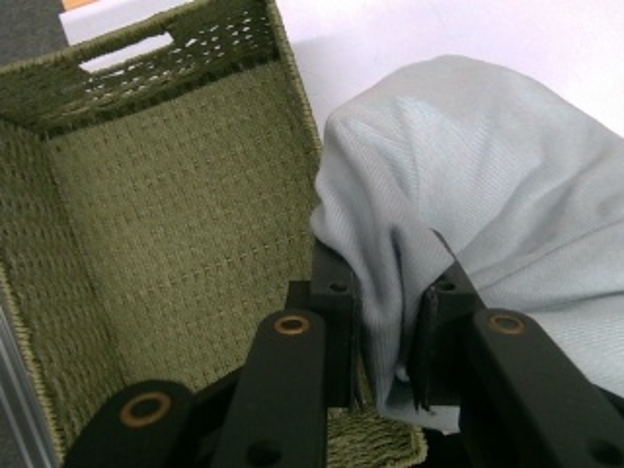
Query: How far is point (2,443) from where the picture was taken?
Result: Along the camera's viewing axis, point (2,443) is 109.4 centimetres out.
Query: which of point (513,314) and point (205,100) does the camera see from farther away
Result: Of point (513,314) and point (205,100), the one with the larger depth is point (205,100).
Query: Is point (418,328) nearer the camera than point (174,108), or is it the reverse?
Result: Weighing point (418,328) against point (174,108) for camera distance, the nearer is point (418,328).
Query: I want to know how far point (112,188) is from the camera.
Result: The z-distance from the camera to point (112,188) is 42.5 centimetres.
Query: Any idea how far point (418,328) is from point (2,443)?
Result: Point (418,328) and point (2,443) are 138.1 centimetres apart.
Query: Need depth of point (254,322) from the camera.
Result: In camera coordinates, point (254,322) has a depth of 42.4 centimetres.
Query: How far is it from point (254,322) over to point (112,188)?
Result: The vector from point (254,322) to point (112,188) has a length of 19.3 centimetres.
